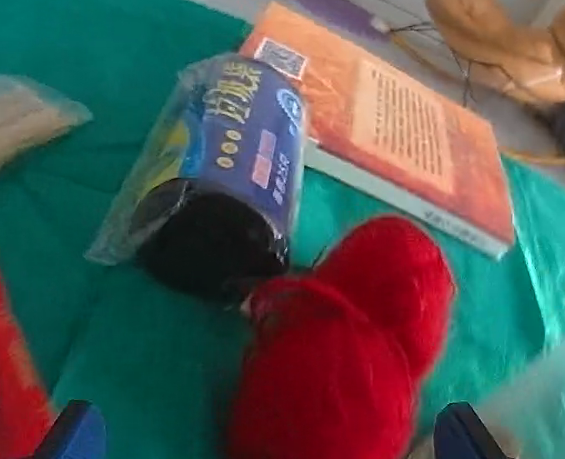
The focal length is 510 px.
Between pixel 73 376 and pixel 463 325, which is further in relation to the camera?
pixel 463 325

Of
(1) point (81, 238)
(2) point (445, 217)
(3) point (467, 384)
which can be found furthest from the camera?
(2) point (445, 217)

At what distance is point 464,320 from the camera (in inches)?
9.97

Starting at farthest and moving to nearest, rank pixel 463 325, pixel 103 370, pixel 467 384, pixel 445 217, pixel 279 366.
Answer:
pixel 445 217 > pixel 463 325 > pixel 467 384 > pixel 103 370 > pixel 279 366

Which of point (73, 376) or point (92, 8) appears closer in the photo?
point (73, 376)

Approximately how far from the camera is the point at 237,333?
193 mm

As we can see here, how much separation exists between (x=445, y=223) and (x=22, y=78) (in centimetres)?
25.2

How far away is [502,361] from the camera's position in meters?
0.242

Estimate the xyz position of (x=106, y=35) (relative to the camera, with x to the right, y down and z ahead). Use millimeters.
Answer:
(-114, -129, 307)

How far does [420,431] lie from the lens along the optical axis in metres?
0.193

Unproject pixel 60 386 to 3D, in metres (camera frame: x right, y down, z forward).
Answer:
(-0.072, 0.050, 0.150)

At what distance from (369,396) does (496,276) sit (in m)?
0.192

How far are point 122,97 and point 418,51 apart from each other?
214.1 centimetres

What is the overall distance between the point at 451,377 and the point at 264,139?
0.135 metres

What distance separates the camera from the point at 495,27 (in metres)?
1.778

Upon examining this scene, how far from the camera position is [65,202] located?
204mm

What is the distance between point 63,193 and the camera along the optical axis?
0.207m

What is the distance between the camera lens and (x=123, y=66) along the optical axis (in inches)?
11.39

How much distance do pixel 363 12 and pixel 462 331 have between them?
2451 millimetres

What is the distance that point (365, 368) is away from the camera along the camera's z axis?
138mm

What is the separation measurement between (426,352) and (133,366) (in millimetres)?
98

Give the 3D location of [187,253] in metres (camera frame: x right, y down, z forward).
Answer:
(-0.033, 0.008, 0.177)
